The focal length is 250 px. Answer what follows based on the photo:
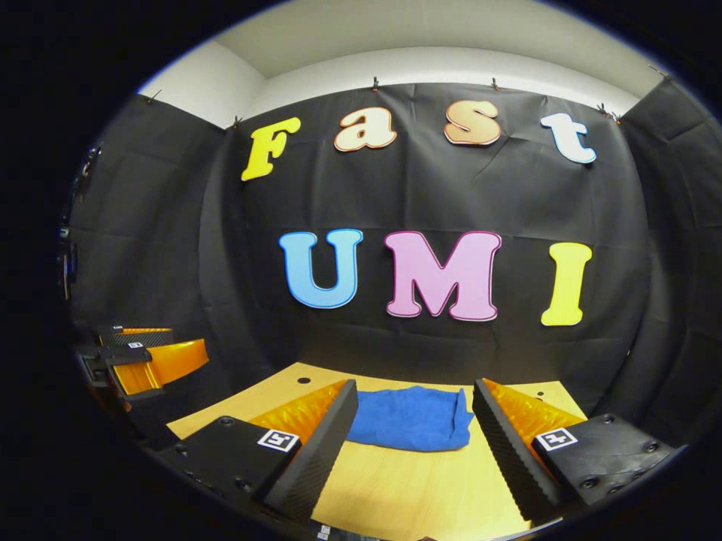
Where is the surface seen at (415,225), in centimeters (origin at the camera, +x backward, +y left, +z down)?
(-69.3, -15.9, -15.2)

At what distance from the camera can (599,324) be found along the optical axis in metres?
0.479

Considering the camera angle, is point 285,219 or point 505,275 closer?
point 505,275

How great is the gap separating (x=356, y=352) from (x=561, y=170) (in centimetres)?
100.1

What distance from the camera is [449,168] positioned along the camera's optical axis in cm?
63.2

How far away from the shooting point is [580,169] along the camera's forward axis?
456 mm

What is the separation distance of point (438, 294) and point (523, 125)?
710 mm

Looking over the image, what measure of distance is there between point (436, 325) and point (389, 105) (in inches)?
35.13

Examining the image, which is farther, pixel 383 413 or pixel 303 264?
pixel 303 264

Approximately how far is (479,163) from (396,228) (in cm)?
34.7

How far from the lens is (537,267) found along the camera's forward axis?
56.4cm

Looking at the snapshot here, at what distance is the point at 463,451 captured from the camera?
0.365 metres

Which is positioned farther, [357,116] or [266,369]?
[266,369]

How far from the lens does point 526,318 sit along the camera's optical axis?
0.590 metres

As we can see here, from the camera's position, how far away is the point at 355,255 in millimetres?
780

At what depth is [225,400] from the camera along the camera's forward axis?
1.929ft

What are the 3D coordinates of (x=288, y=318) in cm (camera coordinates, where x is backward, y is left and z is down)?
(-92.8, 29.8, 21.3)
